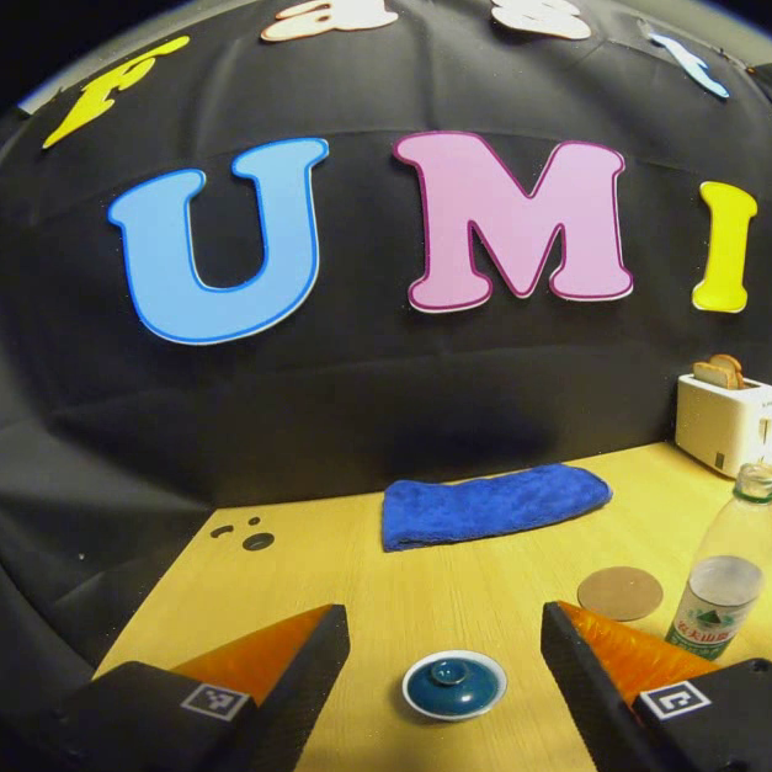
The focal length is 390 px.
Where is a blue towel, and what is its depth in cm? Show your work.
Pixel: (436, 514)
Opposite edges: (383, 517), (607, 485)
Apparent size = √((607 - 383)² + (517 - 485)²) = 226 px
Physical size ≈ 33.1 cm
Distance from the camera = focal length × physical size / apparent size = 390 × 33.1 / 226 = 57.1 cm
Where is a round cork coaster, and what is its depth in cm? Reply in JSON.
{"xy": [616, 594], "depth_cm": 36.4}
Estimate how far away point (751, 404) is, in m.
0.465
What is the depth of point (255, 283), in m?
0.448
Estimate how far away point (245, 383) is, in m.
0.525
